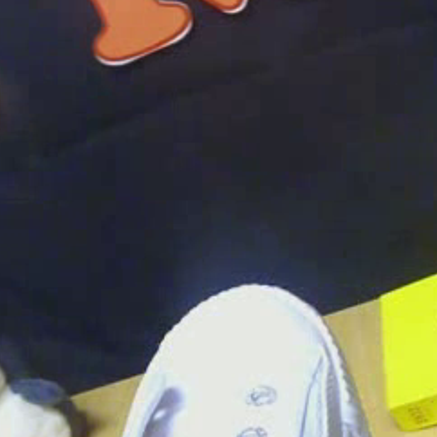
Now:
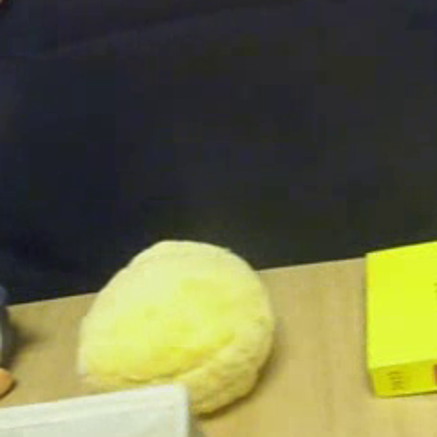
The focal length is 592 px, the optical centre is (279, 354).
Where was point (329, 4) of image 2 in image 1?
[292, 62]
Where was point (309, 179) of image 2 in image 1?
[319, 231]
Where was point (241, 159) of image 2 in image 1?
[251, 225]
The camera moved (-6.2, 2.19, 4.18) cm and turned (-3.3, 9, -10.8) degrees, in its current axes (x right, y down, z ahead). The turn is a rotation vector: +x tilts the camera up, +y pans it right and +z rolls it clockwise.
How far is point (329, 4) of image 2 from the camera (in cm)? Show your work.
Same point in image 1: (292, 62)
Lens distortion: too large to triangulate
Depth by eye ≈ 51.1 cm
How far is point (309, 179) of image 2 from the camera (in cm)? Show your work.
Same point in image 1: (319, 231)
Lens distortion: too large to triangulate
Depth by eye ≈ 65.9 cm
